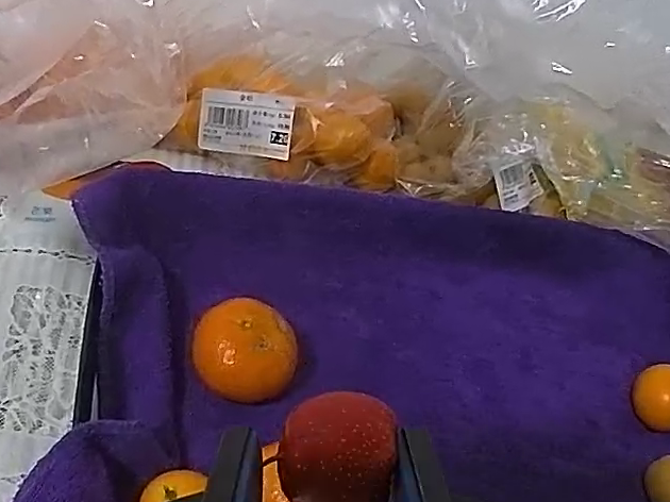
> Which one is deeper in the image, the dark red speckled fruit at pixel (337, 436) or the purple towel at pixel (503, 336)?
purple towel
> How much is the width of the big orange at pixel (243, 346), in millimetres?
41
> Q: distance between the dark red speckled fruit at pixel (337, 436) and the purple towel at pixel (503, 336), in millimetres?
238
